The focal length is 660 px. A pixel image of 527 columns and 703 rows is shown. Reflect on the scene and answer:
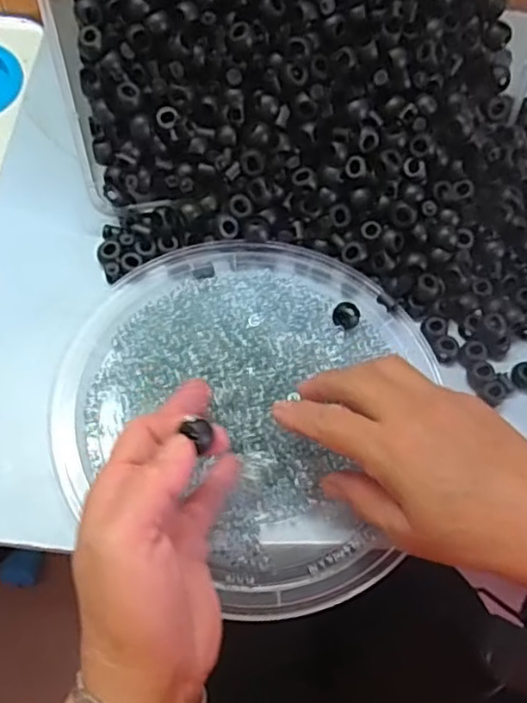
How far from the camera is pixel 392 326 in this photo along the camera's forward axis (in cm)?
43.3

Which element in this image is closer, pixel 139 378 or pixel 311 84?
pixel 139 378

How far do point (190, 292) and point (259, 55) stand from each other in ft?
0.510

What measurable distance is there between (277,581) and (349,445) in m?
0.103

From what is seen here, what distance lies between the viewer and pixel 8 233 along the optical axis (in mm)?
457

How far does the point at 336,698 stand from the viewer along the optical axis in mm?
488

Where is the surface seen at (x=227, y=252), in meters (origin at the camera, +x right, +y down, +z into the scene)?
(-0.024, -0.064, 0.456)

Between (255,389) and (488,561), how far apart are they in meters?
0.164

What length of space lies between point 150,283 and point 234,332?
7.1cm

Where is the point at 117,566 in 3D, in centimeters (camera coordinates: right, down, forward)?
(-5.6, 8.3, 24.4)

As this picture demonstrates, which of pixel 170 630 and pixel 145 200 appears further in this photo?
pixel 145 200

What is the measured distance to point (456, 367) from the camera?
435mm

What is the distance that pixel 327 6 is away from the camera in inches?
17.21

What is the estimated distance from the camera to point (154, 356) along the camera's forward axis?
15.96 inches

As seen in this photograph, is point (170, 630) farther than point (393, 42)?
No

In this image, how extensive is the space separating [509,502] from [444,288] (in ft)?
0.625

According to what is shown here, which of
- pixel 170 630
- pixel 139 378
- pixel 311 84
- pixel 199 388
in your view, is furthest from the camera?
pixel 311 84

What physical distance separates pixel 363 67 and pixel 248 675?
45.2 cm

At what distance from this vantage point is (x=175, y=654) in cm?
25.2

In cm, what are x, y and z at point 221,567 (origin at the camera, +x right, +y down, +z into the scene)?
(-2.3, 12.4, 36.1)

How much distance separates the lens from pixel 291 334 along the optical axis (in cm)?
42.0

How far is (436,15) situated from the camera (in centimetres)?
45.8

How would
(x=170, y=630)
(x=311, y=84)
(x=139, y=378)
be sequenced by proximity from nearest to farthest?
(x=170, y=630) → (x=139, y=378) → (x=311, y=84)
